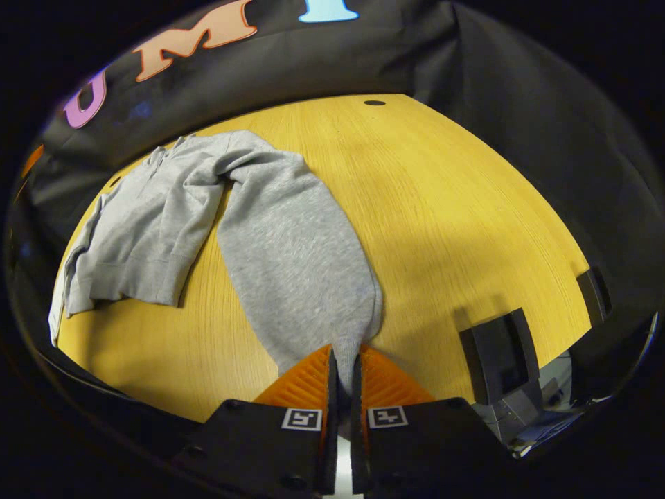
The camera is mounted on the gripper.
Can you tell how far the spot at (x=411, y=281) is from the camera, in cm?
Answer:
17 centimetres.
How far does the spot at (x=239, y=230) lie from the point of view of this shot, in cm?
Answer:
21 centimetres.
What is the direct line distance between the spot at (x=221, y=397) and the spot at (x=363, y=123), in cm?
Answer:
50 centimetres.
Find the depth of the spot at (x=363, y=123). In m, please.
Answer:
0.36 metres.
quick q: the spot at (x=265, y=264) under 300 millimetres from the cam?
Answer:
Yes.
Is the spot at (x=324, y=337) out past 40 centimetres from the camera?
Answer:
No.
